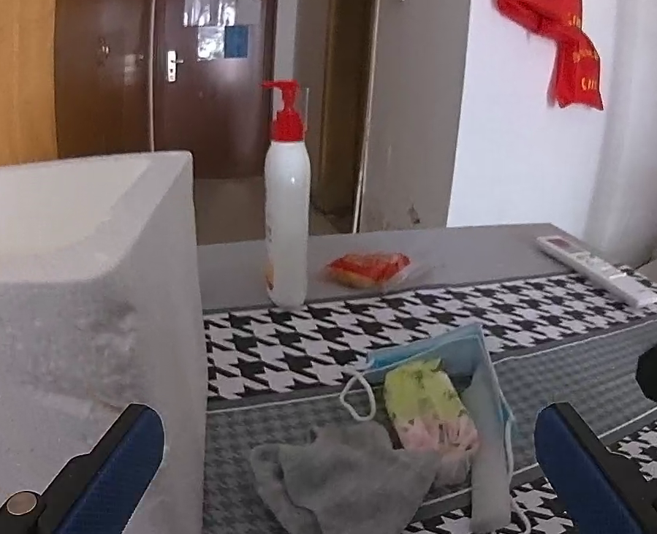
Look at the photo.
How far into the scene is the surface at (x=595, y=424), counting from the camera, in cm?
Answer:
27.0 centimetres
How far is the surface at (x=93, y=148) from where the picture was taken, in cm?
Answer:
164.0 centimetres
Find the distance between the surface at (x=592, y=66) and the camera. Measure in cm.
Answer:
129.2 centimetres
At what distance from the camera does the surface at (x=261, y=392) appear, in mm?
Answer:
305 millimetres
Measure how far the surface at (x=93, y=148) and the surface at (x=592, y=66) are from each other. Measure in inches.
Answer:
76.9 inches
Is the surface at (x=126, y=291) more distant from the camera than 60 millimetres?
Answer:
yep
